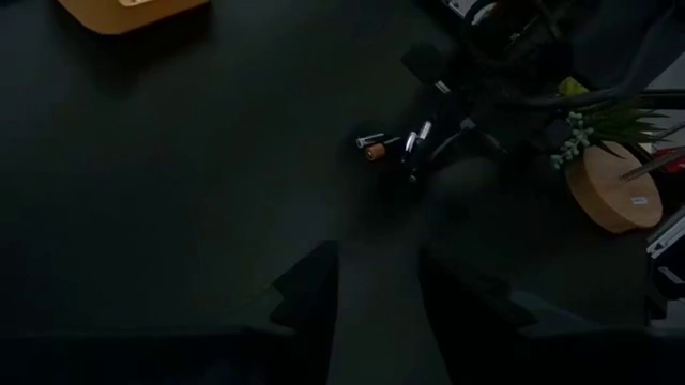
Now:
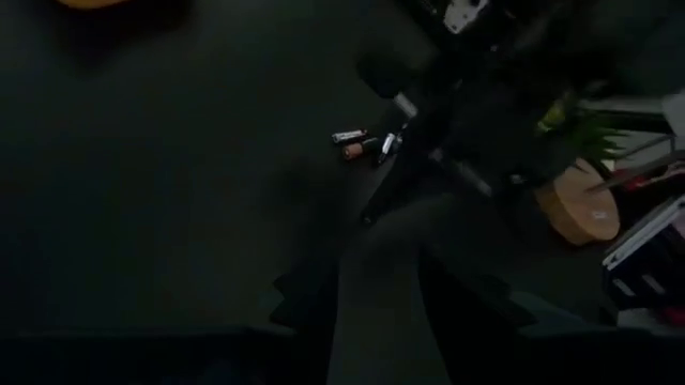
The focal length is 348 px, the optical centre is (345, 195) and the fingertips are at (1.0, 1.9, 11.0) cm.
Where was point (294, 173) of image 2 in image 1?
[319, 179]
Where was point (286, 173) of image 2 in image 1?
[311, 180]
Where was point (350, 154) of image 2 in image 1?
[373, 155]
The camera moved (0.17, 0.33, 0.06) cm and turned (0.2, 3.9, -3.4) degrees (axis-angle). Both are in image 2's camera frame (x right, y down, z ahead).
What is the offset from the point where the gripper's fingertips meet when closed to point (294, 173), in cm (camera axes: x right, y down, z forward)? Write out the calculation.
Same point in image 1: (319, 179)
Lens distortion: small
Corrected for the turn = (319, 179) rotated by (-0.2, -3.9, 3.4) degrees = (296, 178)
Disparity in y = 178 - 173 = 5 px, too small to triangulate
Depth ≈ 33.2 cm
Right of the camera = (x - centre x) * depth / focal length = (294 - 345) * 33.2 / 348 = -4.9 cm
Down from the camera = (y - centre y) * depth / focal length = (173 - 195) * 33.2 / 348 = -2.1 cm
From the fingertips = (right, down, depth) - fingertips = (-4.9, -2.1, 33.2) - (1.0, 1.9, 11.0) = (-5.9, -4.0, 22.2) cm
Between the fingers? no
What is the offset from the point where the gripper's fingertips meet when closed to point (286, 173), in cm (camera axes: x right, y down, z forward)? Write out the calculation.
Same point in image 1: (311, 180)
Lens distortion: small
Corrected for the turn = (311, 180) rotated by (-0.2, -3.9, 3.4) degrees = (288, 178)
Disparity in y = 178 - 173 = 5 px, too small to triangulate
Depth ≈ 32.8 cm
Right of the camera = (x - centre x) * depth / focal length = (286 - 345) * 32.8 / 348 = -5.6 cm
Down from the camera = (y - centre y) * depth / focal length = (173 - 195) * 32.8 / 348 = -2.1 cm
From the fingertips = (right, down, depth) - fingertips = (-5.6, -2.1, 32.8) - (1.0, 1.9, 11.0) = (-6.6, -4.0, 21.8) cm
Between the fingers? no
